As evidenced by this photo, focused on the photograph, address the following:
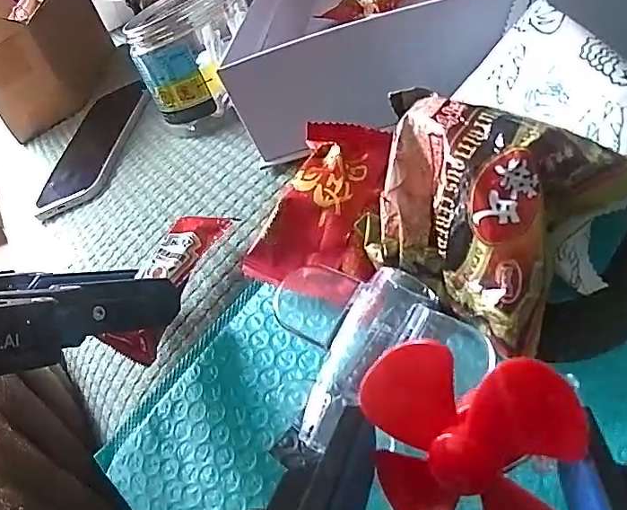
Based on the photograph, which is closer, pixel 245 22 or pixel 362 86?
pixel 362 86

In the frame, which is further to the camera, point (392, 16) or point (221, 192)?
point (221, 192)

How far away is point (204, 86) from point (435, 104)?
0.627ft

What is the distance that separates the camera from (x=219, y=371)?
0.666 ft

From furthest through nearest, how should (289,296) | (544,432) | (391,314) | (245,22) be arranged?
(245,22), (289,296), (391,314), (544,432)

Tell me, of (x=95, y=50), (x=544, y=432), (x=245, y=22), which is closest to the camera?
(x=544, y=432)

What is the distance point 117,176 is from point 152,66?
3.14 inches

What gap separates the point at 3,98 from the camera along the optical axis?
1.497ft

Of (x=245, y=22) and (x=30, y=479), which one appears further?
(x=245, y=22)

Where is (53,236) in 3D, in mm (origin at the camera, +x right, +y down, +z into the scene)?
(-178, -13, 343)

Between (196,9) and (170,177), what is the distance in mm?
97

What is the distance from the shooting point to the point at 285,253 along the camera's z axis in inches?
7.97

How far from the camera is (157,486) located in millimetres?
181

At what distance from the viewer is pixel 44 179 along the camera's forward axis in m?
0.412

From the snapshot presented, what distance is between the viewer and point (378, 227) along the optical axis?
18.1 centimetres

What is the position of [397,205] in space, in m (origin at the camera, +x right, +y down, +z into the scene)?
(0.025, -0.015, 0.165)

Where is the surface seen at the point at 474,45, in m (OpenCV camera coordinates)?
(0.066, -0.092, 0.221)

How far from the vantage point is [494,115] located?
0.493 ft

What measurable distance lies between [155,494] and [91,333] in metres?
0.059

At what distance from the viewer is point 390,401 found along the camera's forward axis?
111 millimetres

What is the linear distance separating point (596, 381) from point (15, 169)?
1.647 ft

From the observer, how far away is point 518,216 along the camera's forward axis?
140 mm

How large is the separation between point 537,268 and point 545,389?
0.053 meters
